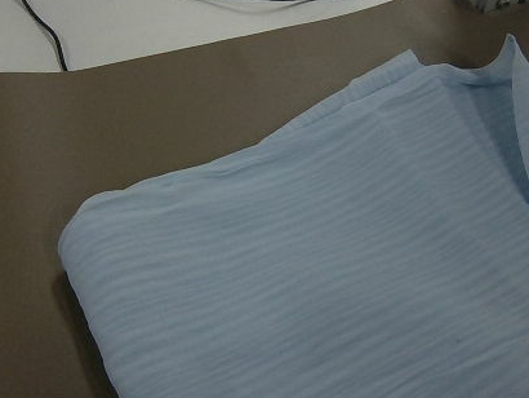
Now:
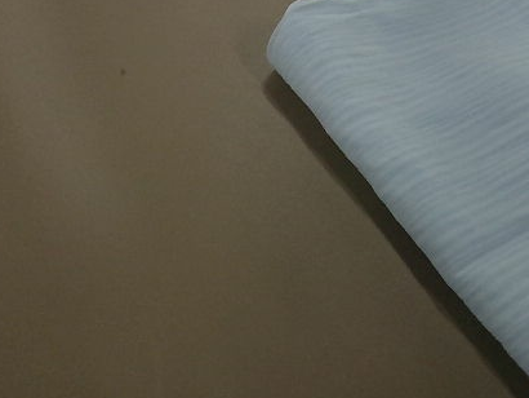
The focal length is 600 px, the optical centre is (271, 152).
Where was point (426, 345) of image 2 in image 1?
out of view
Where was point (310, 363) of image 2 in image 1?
out of view
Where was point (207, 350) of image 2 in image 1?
out of view
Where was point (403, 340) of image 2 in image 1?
out of view
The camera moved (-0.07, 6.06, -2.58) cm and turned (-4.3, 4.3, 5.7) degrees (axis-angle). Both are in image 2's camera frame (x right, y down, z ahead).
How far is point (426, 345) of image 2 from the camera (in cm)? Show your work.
Same point in image 1: out of view, so can't triangulate
Estimated depth ≈ 25.5 cm
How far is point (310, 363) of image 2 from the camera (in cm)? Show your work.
Same point in image 1: out of view, so can't triangulate
Estimated depth ≈ 24.7 cm
